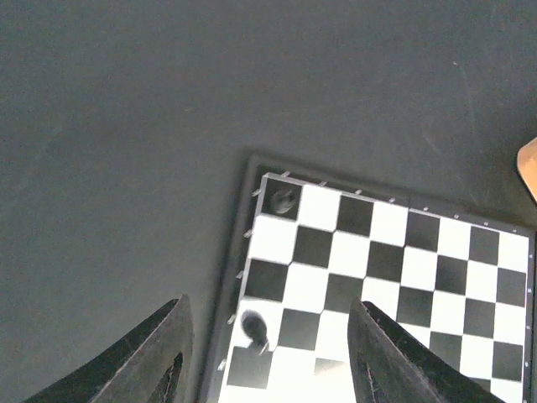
So is the black chessman at pixel (254,327) left of the fingers, or right of them? Answer in JSON.
=> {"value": "left"}
So is the board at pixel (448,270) left of the fingers, or right of them? Answer in JSON.
=> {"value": "right"}
Vertically, in the gripper's view, how far is the black chessman at pixel (254,327) from the jaws' center line? Use millimeters. Answer in JSON. Use signs: + is up.
=> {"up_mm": -110}
How far should I advance the hand so its fingertips are level with the board? Use millimeters. Answer in JSON.
=> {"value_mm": 157}
